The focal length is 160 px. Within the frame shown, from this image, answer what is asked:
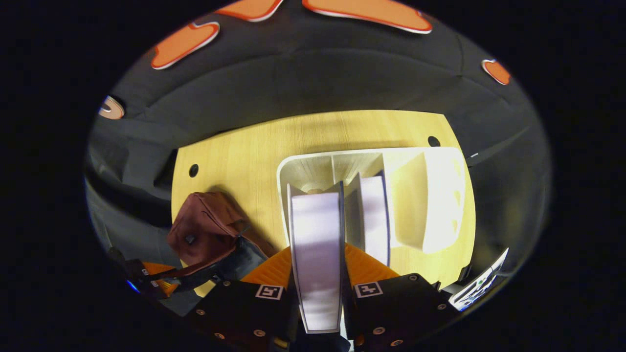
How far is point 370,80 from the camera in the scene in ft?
0.750

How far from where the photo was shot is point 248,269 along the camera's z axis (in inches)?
12.79

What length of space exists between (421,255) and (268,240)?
0.436 m

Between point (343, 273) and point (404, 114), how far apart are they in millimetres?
560

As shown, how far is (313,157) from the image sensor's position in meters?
0.229

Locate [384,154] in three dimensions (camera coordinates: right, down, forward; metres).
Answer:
(0.113, -0.047, 0.235)

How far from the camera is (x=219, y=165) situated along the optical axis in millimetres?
447

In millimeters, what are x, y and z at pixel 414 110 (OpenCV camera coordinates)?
(340, -269, 410)

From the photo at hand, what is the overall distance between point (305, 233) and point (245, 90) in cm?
28.4

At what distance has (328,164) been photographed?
267 millimetres

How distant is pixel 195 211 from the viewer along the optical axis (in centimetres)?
31.6

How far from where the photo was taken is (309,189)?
395 mm

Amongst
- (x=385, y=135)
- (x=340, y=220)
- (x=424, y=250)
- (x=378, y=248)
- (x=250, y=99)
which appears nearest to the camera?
(x=340, y=220)

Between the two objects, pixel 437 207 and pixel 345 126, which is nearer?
pixel 437 207

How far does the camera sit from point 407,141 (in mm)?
420

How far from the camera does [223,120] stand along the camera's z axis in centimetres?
33.5

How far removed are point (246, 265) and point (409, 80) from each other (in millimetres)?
605

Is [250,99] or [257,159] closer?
[250,99]

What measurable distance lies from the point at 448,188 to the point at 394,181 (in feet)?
0.505

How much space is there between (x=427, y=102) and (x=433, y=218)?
36.4 centimetres

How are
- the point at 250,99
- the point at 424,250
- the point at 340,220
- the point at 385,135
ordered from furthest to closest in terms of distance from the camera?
the point at 385,135, the point at 250,99, the point at 424,250, the point at 340,220

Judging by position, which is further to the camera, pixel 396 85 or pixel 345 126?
pixel 345 126

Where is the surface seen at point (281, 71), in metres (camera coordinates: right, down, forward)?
(-0.051, -0.194, 0.189)
